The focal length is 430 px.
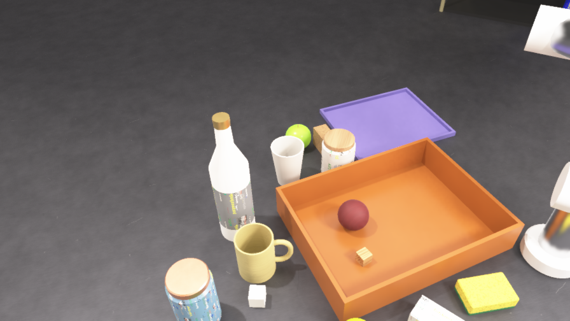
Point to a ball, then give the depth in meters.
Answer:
(353, 214), 0.879 meters

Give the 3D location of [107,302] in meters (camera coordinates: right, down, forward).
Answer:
(-0.340, 0.272, 0.816)

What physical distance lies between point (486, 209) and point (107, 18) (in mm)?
1631

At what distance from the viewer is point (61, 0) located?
1.957m

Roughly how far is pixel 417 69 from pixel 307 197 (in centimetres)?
70.2

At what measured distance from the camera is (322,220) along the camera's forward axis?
0.946 meters

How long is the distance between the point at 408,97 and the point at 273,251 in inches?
28.15

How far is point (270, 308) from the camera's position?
79.7 centimetres

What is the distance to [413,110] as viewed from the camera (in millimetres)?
1241

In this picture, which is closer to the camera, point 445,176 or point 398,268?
point 398,268

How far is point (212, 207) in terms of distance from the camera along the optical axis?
98.7 cm

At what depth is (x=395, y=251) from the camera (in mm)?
880

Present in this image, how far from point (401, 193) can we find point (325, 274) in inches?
12.86

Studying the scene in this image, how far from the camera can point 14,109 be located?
1.314 m

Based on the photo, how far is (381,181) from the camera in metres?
1.029

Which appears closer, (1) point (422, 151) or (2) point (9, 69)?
(1) point (422, 151)

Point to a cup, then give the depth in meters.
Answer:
[287, 164], 0.967 meters

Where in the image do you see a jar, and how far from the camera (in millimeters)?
[192, 291], 675 millimeters

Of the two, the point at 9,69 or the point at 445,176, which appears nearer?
the point at 445,176

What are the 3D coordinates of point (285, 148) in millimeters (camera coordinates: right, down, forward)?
(2, -28, 1023)

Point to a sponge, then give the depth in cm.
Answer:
[486,293], 77.3 cm
